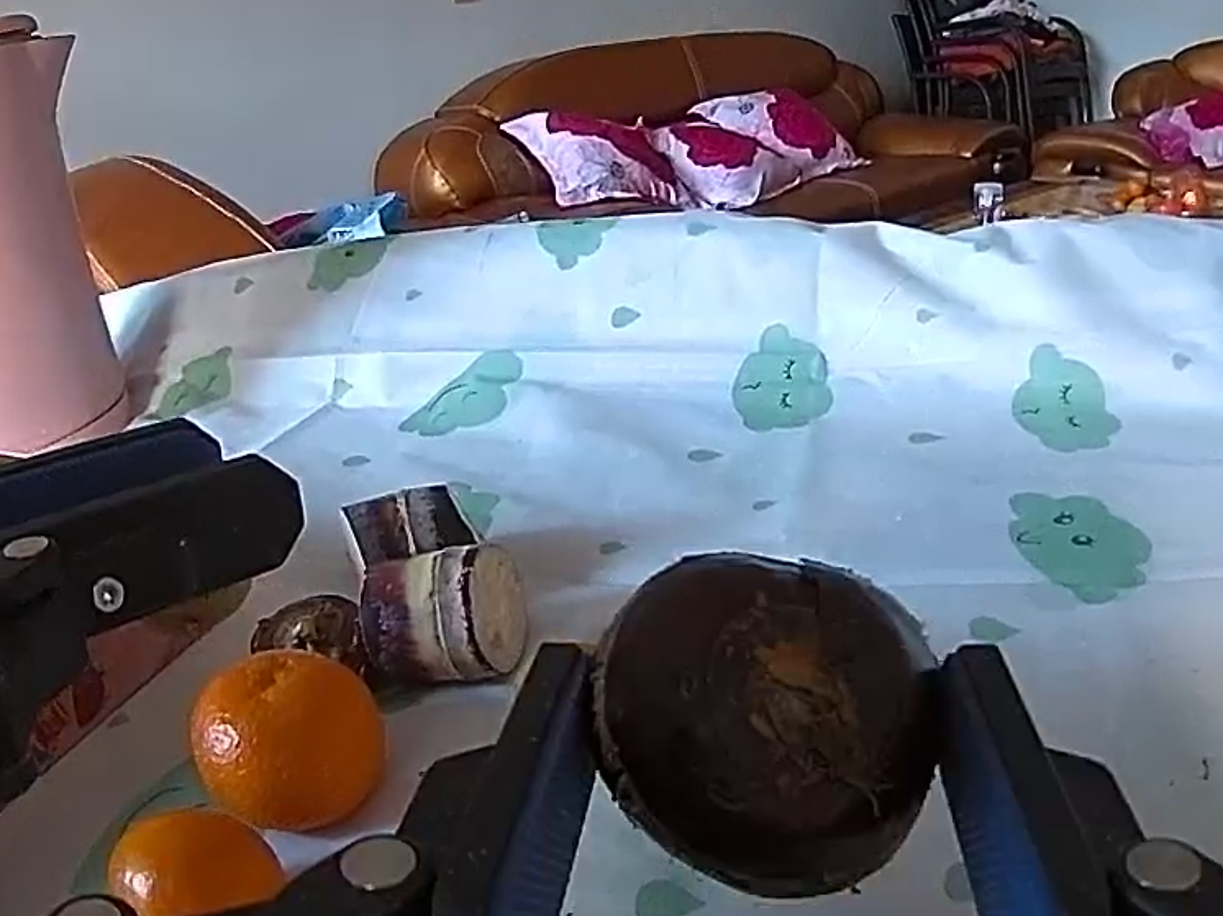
1. To shift the view from the dark brown round fruit near (763, 698) toward the orange fruit near (289, 728), should the camera pan left or right?
left
2. If you read the photo like a line of Hebrew text, does the orange fruit near (289, 728) come before or after the middle?
after
